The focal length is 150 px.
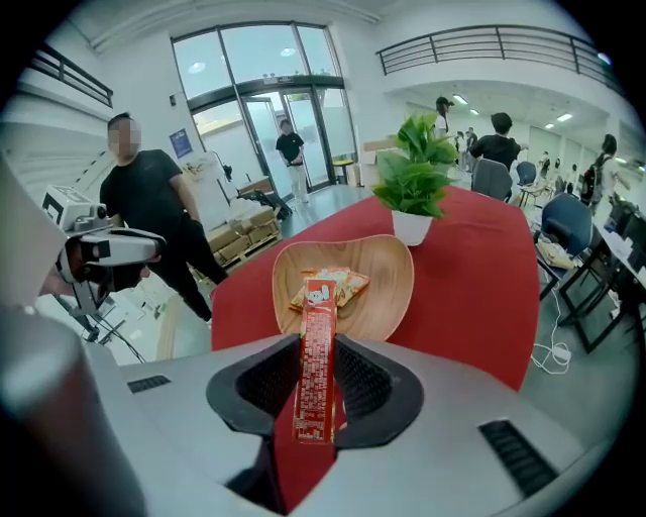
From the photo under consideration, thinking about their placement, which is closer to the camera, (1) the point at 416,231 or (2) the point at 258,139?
(1) the point at 416,231

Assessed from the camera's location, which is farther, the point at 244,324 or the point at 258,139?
the point at 258,139

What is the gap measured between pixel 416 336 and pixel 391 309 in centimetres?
6.9

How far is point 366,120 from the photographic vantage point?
9.650 feet

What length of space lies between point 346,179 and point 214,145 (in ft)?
9.571

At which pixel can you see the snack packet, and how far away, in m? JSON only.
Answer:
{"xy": [343, 286], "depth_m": 0.266}

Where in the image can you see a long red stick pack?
[318,354]

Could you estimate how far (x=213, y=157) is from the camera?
1842 millimetres

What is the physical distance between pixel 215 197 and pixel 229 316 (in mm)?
2937

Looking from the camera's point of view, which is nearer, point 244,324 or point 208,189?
point 244,324

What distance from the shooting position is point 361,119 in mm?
2877

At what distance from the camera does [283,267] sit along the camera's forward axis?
0.295 m

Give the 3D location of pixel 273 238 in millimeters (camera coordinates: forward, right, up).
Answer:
(2065, -657, 290)

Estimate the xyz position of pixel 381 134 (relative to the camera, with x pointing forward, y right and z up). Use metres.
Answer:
(3.301, 1.649, 3.387)

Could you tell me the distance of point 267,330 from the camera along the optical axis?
282 mm

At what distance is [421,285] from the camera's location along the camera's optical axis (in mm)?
275

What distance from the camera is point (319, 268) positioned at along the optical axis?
33.8 centimetres

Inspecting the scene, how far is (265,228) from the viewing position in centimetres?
195.1

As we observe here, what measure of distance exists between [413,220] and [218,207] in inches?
124.04
